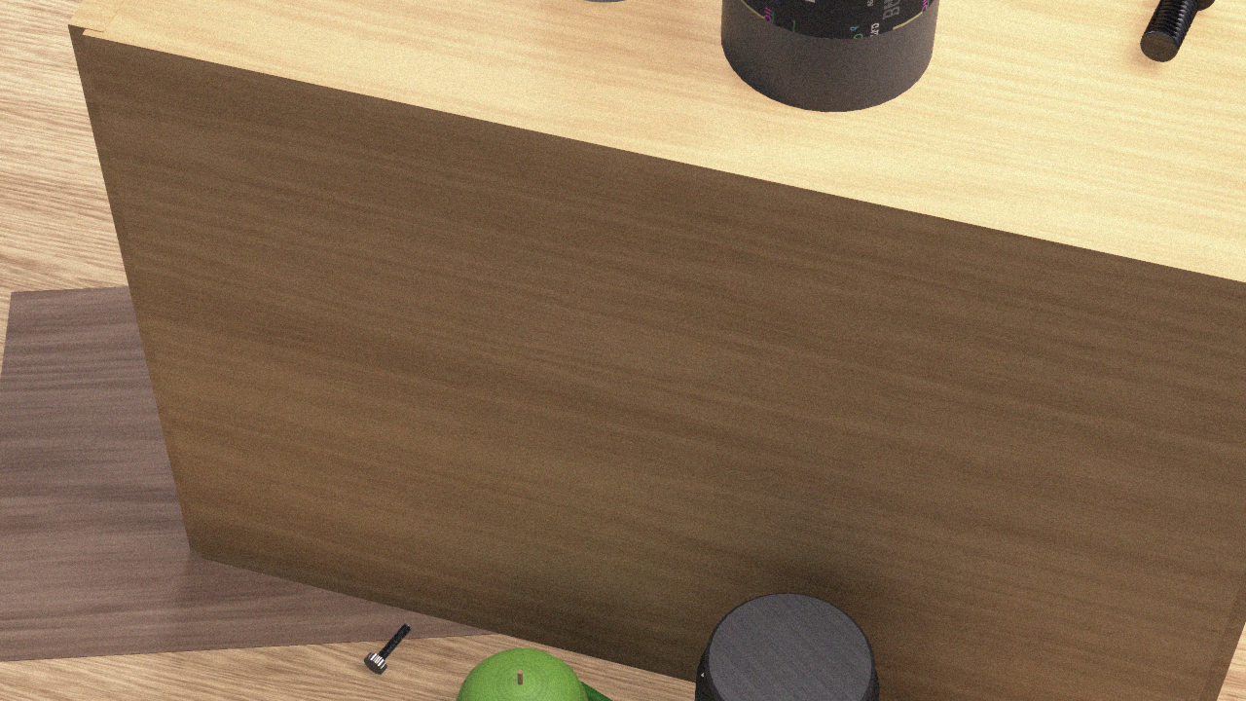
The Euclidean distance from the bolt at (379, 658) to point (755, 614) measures 0.23 meters.
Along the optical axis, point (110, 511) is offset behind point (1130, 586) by 0.23 meters.
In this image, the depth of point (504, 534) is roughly 1.18 meters.
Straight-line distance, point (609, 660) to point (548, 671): 0.08 meters.
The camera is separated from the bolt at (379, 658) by 1.23 meters.
